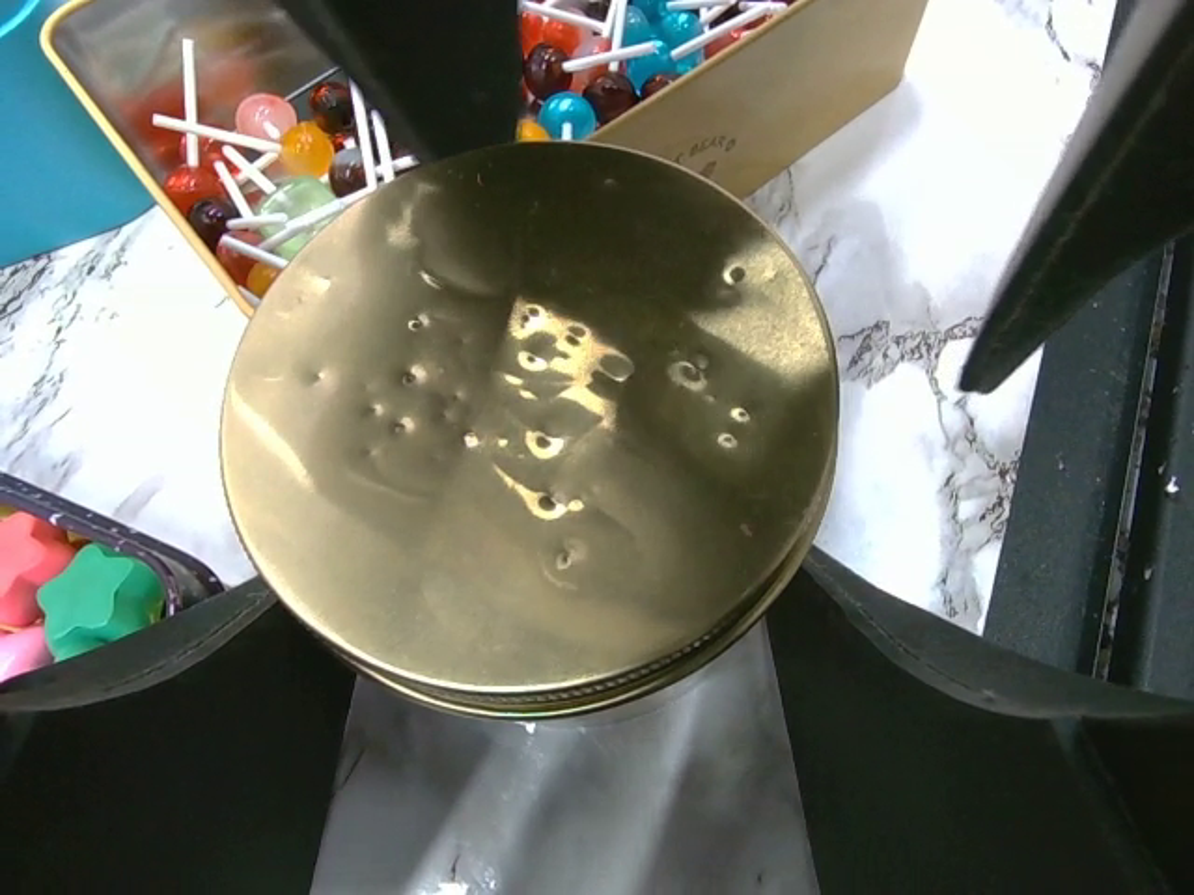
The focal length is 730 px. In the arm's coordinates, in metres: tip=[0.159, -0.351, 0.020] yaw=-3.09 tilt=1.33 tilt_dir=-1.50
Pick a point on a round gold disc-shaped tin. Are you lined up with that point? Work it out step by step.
Round gold disc-shaped tin: at (528, 433)
Where the gripper would land if lowered straight down: (570, 548)
Gap right in the image ≈ 0.002 m
Gap up in the image ≈ -0.005 m, ignoring height (the point only appears above the landing spot because of the viewpoint)
Image right, in the arm's axes = (cos(yaw), sin(yaw)) = (cos(-3.09), sin(-3.09)) = (-0.999, -0.052)
Image up, in the arm's axes = (-sin(yaw), cos(yaw)) = (0.052, -0.999)
Move = gap right · image right + gap up · image up = 0.002 · (-0.999, -0.052) + (-0.005) · (0.052, -0.999) = (-0.002, 0.005) m
New position = tip + move = (0.159, -0.351) + (-0.002, 0.005) = (0.157, -0.346) m
Length of the move = √((-0.002)² + 0.005²) = 0.005 m
Lined up (within 0.02 m)? 0.005 < 0.02, so yes
